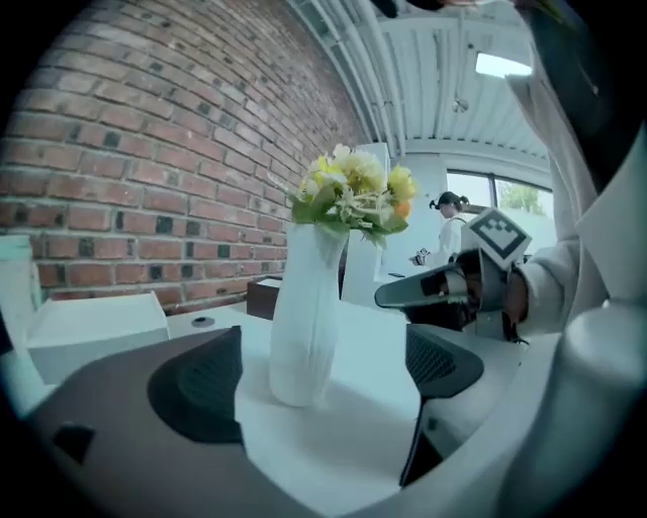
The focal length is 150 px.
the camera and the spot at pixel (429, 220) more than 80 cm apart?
yep
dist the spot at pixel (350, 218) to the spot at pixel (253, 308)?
39.9 cm
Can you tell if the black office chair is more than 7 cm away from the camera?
no black office chair in view
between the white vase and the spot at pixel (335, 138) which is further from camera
the spot at pixel (335, 138)
